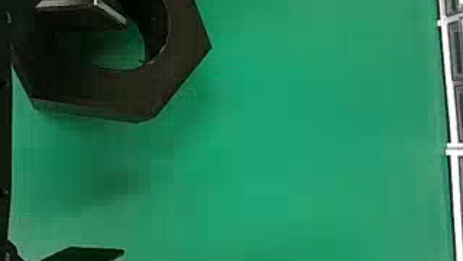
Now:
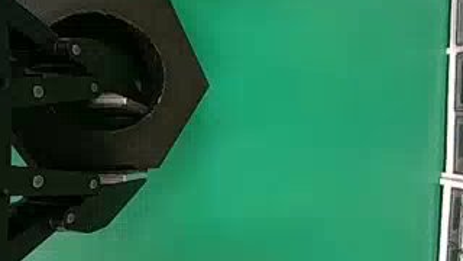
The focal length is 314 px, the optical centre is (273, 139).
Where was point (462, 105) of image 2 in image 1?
[459, 74]
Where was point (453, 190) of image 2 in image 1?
[460, 159]
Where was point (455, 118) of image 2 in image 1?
[453, 87]
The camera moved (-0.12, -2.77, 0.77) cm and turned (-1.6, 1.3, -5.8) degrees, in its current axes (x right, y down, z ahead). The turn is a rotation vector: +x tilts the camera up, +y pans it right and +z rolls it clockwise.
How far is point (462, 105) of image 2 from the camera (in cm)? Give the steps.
Match in image 1: (459, 74)
Lens distortion: small
Without the rotation = (459, 74) rotated by (1.6, -1.3, 5.8) degrees = (456, 84)
Parallax in y = 84 - 105 = -21 px
Pixels from centre = 84 - 139 = -55 px
Depth = (focal length * move down - pixels from centre * move ahead) / parallax = (314 * (-2.77) - (-55) * 0.77) / (-21) = (-869.78 - (-42.35)) / (-21) = -827.43 / (-21) = 39.4 cm
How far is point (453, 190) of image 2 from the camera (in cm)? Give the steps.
Match in image 1: (460, 159)
Lens distortion: small
Without the rotation = (460, 159) rotated by (1.6, -1.3, 5.8) degrees = (448, 168)
Parallax in y = 168 - 190 = -22 px
Pixels from centre = 168 - 139 = 29 px
Depth = (focal length * move down - pixels from centre * move ahead) / parallax = (314 * (-2.77) - 29 * 0.77) / (-22) = (-869.78 - 22.33) / (-22) = -892.11 / (-22) = 40.6 cm
